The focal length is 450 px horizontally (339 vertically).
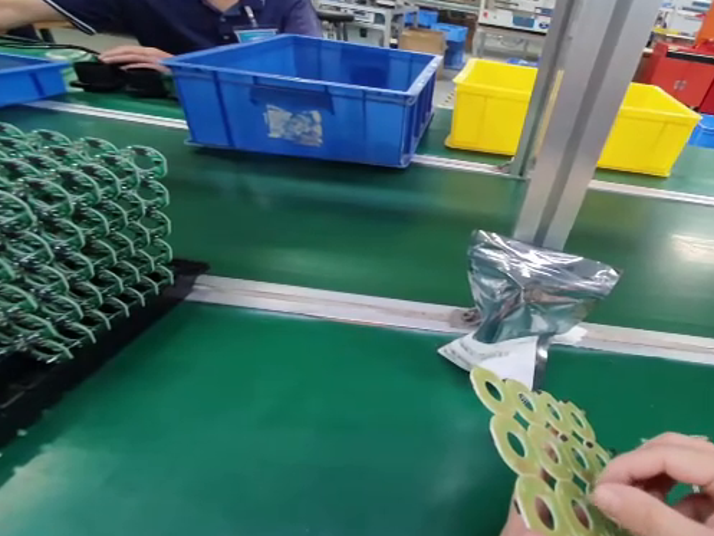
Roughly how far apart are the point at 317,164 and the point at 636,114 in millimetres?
565

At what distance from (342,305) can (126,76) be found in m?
0.904

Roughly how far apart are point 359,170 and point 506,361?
53.4 centimetres

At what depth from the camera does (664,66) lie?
11.363ft

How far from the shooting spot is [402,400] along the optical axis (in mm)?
368

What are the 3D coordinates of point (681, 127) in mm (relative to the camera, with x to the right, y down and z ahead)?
(583, -336, 665)

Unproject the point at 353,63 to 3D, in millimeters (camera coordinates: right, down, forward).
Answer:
(-19, -630, 1027)

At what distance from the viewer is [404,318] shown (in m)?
0.458

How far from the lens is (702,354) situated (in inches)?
15.39

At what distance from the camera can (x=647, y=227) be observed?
1.815 meters

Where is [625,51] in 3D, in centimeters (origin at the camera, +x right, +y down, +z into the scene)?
(13.8, -15.4, 19.3)

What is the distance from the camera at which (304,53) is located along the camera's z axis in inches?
39.90

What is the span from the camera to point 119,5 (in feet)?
3.504

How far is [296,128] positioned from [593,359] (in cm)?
60.2

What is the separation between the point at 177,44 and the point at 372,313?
3.624 feet

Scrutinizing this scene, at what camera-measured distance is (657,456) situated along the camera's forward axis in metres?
0.204

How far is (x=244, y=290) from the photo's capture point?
51.4 centimetres

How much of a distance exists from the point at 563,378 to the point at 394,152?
525 mm
